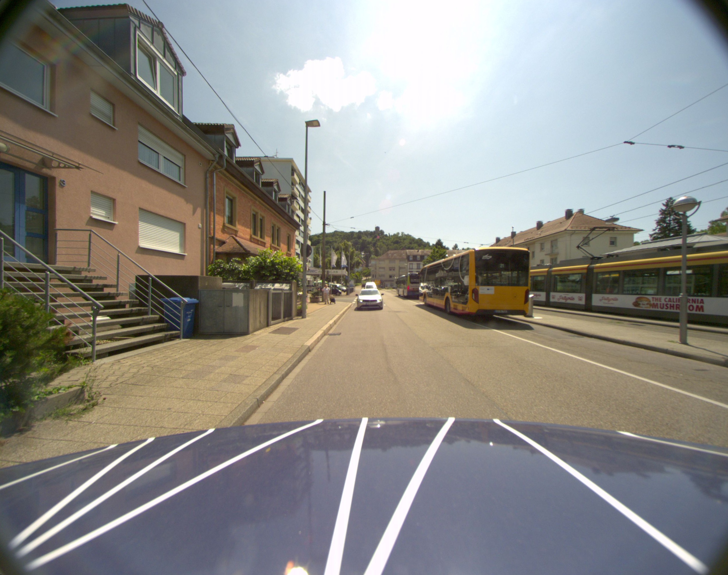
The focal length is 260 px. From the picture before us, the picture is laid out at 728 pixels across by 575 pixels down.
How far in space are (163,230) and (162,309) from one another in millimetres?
4857

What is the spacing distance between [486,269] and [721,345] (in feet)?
22.2

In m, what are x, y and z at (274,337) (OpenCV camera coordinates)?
(-2.71, 1.41, 7.65)

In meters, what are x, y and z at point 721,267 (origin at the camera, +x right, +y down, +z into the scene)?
(13.34, -0.84, 9.57)

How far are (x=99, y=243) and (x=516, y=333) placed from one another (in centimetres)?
1363

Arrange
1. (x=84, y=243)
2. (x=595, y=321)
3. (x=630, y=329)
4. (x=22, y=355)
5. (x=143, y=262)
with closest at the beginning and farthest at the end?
(x=22, y=355)
(x=84, y=243)
(x=143, y=262)
(x=630, y=329)
(x=595, y=321)

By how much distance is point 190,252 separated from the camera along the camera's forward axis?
10784mm

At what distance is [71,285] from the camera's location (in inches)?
214

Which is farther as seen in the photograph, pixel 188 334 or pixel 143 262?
pixel 143 262

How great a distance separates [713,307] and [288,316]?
54.2 ft

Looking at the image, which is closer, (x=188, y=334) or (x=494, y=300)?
(x=188, y=334)

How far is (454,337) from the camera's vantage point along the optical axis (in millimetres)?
8528

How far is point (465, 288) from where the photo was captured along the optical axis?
1128 cm

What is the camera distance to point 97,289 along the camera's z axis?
23.2 ft

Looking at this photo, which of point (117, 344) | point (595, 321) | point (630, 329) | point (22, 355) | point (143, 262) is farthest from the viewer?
point (595, 321)

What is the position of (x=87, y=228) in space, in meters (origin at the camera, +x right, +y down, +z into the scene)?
(-7.46, -1.66, 6.87)

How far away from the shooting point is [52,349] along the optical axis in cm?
246

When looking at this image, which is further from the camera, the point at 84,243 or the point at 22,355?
the point at 84,243

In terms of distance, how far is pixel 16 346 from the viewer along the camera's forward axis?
2257 millimetres

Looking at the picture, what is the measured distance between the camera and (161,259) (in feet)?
30.4

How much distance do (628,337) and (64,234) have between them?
16.2m

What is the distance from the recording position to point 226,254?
40.7 feet

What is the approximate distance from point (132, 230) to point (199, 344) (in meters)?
4.84
